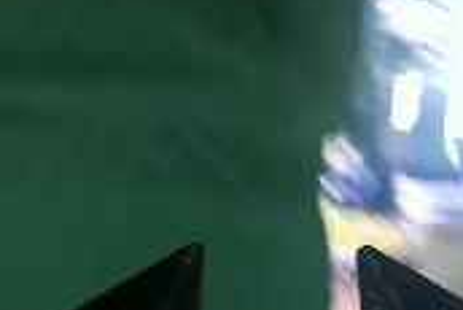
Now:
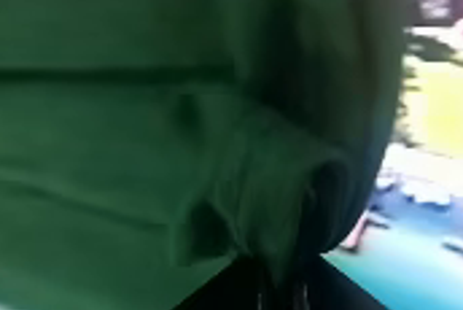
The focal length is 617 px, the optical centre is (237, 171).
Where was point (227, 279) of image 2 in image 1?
on the gripper
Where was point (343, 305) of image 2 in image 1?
on the gripper
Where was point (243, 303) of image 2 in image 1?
on the gripper
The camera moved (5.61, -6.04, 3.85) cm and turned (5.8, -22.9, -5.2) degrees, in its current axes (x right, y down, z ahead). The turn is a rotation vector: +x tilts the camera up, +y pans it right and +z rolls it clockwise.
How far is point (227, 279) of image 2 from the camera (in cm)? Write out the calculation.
Same point in image 1: it moves with the camera, so can't triangulate
Depth by eye ≈ 13.6 cm
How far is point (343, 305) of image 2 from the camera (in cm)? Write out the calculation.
Same point in image 1: it moves with the camera, so can't triangulate
Depth by eye ≈ 12.3 cm
